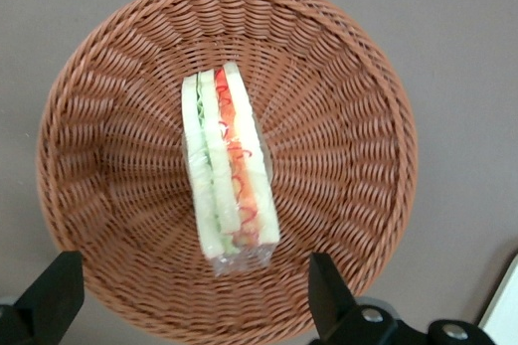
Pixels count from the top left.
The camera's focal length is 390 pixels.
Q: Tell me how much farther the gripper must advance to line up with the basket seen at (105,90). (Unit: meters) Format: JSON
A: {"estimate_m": 0.163}
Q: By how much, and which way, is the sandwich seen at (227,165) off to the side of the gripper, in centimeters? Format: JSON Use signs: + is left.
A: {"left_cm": -1.2}
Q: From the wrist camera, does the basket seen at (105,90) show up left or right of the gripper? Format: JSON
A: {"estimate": "left"}
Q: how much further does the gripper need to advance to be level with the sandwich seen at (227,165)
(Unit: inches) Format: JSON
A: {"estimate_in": 3.5}
